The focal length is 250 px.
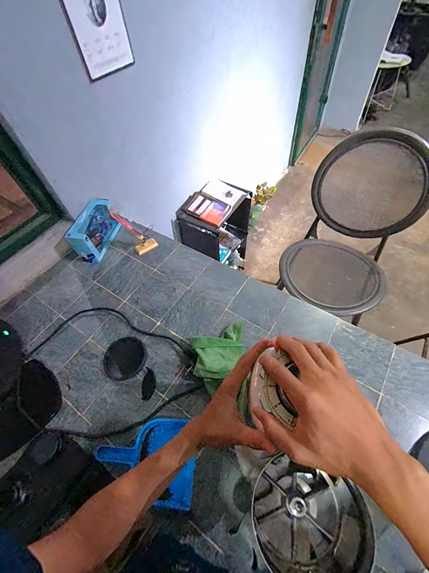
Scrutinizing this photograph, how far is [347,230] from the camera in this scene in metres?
1.133

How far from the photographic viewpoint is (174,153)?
1547 millimetres

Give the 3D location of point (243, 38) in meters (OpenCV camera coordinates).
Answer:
(0.162, -1.357, 1.375)

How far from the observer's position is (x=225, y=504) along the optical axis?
52.0cm

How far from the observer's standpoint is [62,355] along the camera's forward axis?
2.477 feet

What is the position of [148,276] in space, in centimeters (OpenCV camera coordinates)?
(-23.2, -3.6, 88.6)

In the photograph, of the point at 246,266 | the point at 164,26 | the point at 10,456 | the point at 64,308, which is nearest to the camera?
the point at 10,456

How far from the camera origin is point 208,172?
73.46 inches

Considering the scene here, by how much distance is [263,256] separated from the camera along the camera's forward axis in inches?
88.98

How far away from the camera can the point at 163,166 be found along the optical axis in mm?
1562

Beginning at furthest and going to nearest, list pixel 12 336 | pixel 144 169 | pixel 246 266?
pixel 246 266 → pixel 144 169 → pixel 12 336

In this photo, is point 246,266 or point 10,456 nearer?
point 10,456

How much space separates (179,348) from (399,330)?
166.5 cm

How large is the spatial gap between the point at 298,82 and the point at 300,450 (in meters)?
2.880

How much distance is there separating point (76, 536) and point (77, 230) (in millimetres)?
830

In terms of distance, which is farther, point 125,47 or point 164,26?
point 164,26

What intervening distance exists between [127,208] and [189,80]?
0.753 metres

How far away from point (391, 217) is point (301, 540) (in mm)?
1090

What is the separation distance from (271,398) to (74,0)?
3.620 ft

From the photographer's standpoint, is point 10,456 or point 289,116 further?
point 289,116

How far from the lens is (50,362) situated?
0.748 meters

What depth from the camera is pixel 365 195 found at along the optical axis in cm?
102.6

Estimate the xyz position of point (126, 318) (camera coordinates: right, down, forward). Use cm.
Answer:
(-27.9, 10.1, 79.1)
